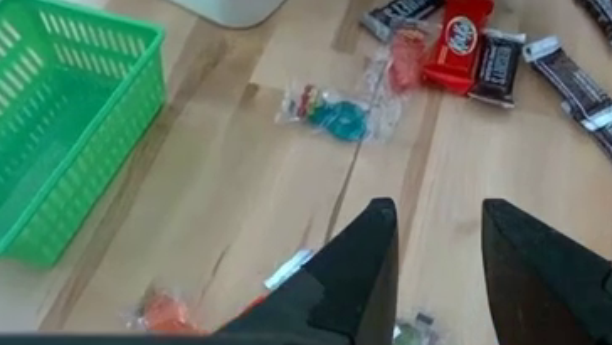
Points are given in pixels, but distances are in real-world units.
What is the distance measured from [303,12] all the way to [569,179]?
225 mm

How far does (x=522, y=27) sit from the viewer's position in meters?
0.38

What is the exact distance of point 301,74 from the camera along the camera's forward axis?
1.241 ft

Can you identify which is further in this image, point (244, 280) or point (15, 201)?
point (15, 201)

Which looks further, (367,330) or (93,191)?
(93,191)

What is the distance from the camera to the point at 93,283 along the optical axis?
0.32 metres

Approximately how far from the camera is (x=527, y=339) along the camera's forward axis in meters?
0.08

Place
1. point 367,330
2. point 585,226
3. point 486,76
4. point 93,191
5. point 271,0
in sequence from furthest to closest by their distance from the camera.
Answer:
point 271,0, point 486,76, point 93,191, point 585,226, point 367,330

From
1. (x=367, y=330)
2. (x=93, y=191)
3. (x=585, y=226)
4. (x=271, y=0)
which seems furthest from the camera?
(x=271, y=0)

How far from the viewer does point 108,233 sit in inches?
13.15

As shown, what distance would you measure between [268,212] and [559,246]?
258 mm

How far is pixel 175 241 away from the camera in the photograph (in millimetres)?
327

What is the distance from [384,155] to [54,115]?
0.21 metres

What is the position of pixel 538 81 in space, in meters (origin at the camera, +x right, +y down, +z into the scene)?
(0.162, -0.063, 0.357)

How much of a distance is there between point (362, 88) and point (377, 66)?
22 millimetres

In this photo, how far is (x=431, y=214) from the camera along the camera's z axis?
12.51 inches

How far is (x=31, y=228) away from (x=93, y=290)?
0.05 metres

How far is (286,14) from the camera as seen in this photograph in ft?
1.34

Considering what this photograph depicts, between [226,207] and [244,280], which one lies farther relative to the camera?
[226,207]

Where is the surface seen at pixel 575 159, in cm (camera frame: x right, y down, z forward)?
(17.1, -0.8, 32.6)

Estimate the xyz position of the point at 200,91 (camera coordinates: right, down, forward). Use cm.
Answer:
(-6.9, -5.5, 37.8)

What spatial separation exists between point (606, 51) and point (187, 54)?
303mm

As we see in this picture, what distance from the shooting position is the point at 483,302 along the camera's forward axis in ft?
0.95
